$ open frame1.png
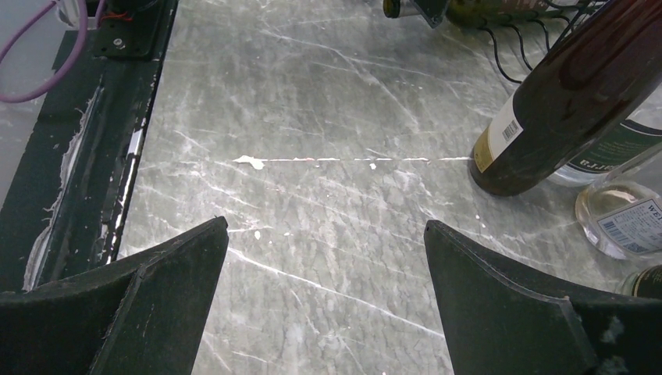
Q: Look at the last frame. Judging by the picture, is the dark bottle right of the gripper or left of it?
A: right
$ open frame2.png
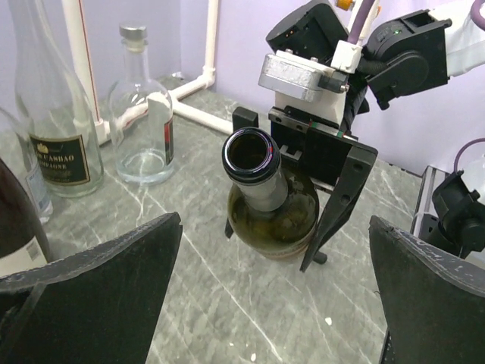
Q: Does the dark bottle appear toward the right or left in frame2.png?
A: left
